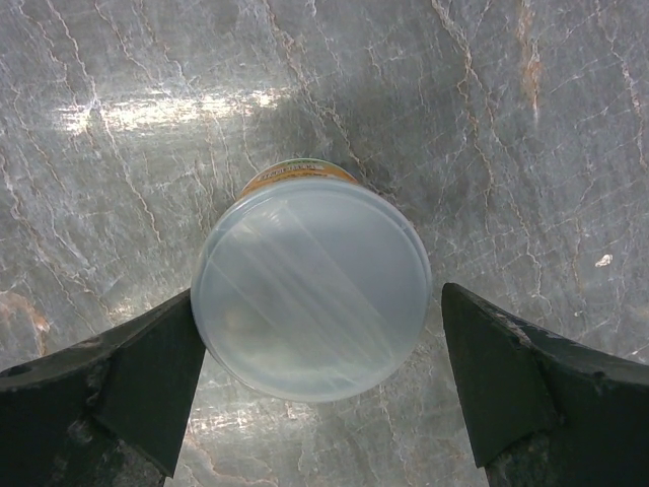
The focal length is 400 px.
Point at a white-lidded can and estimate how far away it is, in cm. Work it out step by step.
Pixel: (311, 284)
Opposite edges: (218, 221), (406, 358)
Apparent span = √((406 - 218)² + (358 - 221)²) = 233 px
Real span ≈ 7.4 cm
Depth = focal length × real span / apparent span = 400 × 7.4 / 233 = 12.7 cm
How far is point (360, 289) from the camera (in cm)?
12.1
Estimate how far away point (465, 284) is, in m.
0.222
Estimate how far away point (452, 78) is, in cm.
18.9
